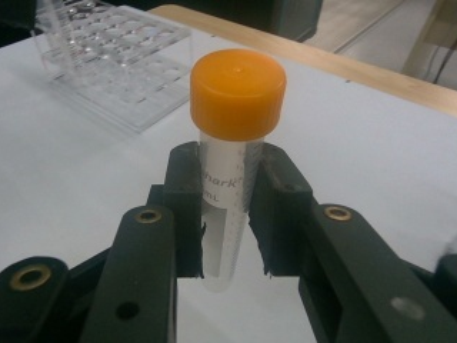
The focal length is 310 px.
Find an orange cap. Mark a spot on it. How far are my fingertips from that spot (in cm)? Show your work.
Where the fingertips would meet: pixel (226, 189), depth ≈ 11.2 cm
Orange cap: pixel (237, 77), depth ≈ 5.9 cm
Forward = object depth − fingertip depth = 5.9 − 11.2 = -5.3 cm
Right of the fingertips ≈ -0.2 cm
Down from the fingertips ≈ -2.4 cm
Straight-line distance = √(forward² + right² + down²) = √((-5.3)² + (-0.2)² + (-2.4)²) = 5.8 cm
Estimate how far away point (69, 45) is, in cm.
29.8
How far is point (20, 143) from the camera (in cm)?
28.5
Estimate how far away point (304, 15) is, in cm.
167.9
